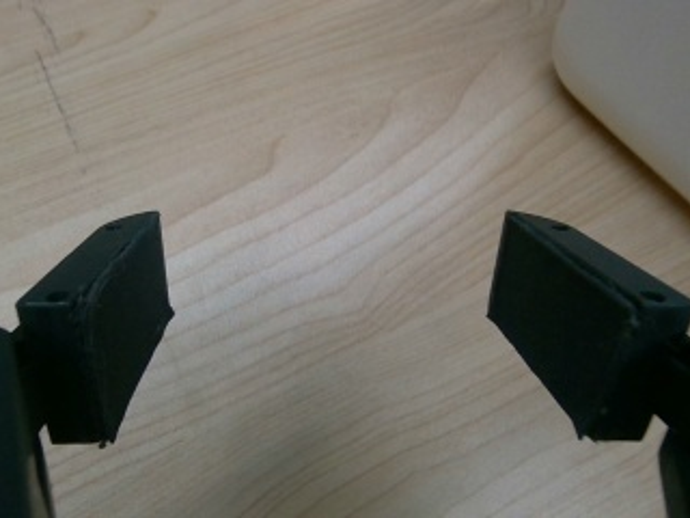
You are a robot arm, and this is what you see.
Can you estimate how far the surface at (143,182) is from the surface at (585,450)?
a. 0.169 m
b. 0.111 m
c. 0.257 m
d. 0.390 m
a
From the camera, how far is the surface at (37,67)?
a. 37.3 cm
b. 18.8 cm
b
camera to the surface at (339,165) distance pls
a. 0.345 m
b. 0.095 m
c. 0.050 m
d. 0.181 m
d
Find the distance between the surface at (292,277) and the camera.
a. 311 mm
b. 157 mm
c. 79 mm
b
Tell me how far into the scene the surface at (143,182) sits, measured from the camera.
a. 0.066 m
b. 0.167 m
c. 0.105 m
b
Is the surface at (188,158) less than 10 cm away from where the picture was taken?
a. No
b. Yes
a
